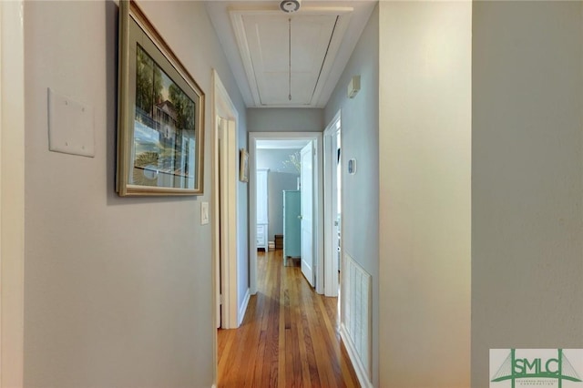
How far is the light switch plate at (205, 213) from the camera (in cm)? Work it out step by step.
Opposite edges: (204, 201), (204, 224)
True span ≈ 13.1 cm
Span in the image = 224 − 201 = 23 px
Focal length ≈ 280 px
Distance from the camera = focal length × true span / span in the image = 280 × 13.1 / 23 = 159.5 cm
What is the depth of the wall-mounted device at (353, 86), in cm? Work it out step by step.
Opposite edges: (353, 75), (353, 97)
True span ≈ 15.0 cm
Span in the image = 97 − 75 = 22 px
Distance from the camera = focal length × true span / span in the image = 280 × 15.0 / 22 = 190.9 cm
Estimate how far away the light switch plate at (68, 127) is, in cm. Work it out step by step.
Opposite edges: (48, 88), (94, 156)
True span ≈ 17.1 cm
Span in the image = √((94 − 48)² + (156 − 88)²) = 82 px
Distance from the camera = focal length × true span / span in the image = 280 × 17.1 / 82 = 58.4 cm
